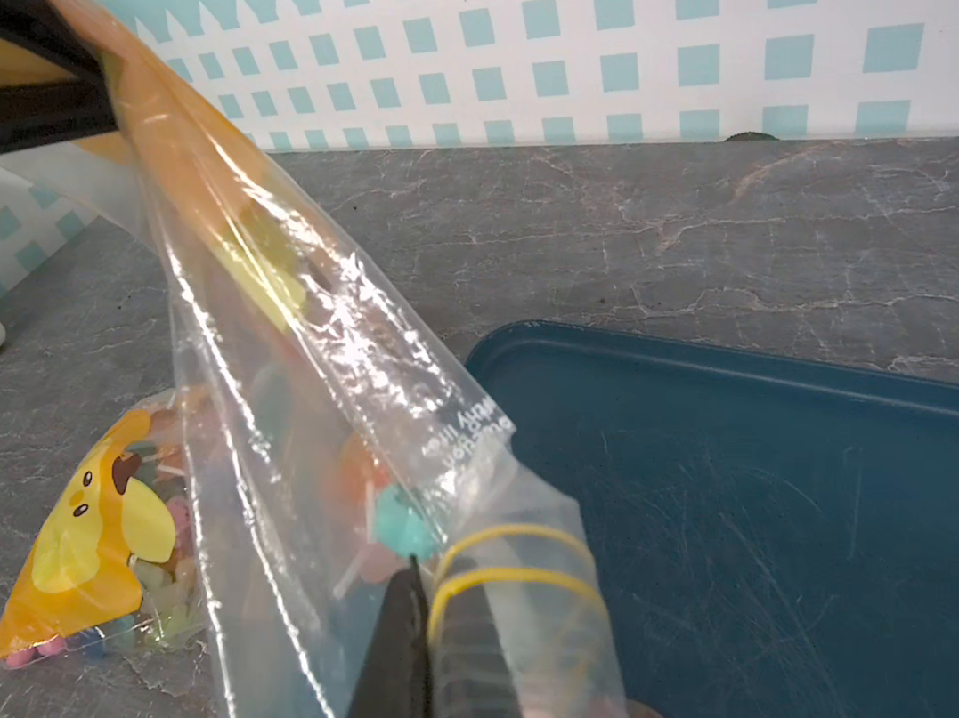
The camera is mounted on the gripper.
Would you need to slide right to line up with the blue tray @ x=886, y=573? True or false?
true
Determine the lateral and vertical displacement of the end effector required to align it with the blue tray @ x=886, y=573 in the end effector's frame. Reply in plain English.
To line the gripper up with the blue tray @ x=886, y=573 in its own frame, it should move 17.2 cm right and 10.5 cm down.
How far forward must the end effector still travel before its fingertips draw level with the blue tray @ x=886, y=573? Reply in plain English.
Moving straight along its axis, the tool tip reaches the level of the blue tray @ x=886, y=573 after 9.3 cm.
